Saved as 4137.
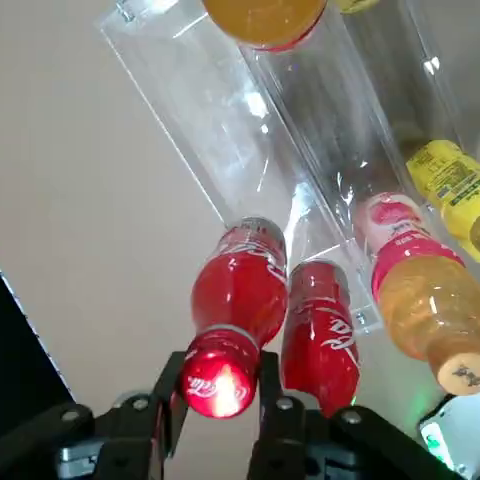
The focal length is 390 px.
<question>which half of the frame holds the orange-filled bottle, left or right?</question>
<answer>Right</answer>
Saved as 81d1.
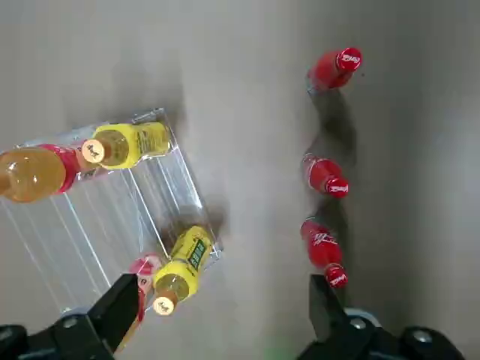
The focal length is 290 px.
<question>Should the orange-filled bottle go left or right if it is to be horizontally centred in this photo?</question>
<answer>Right</answer>
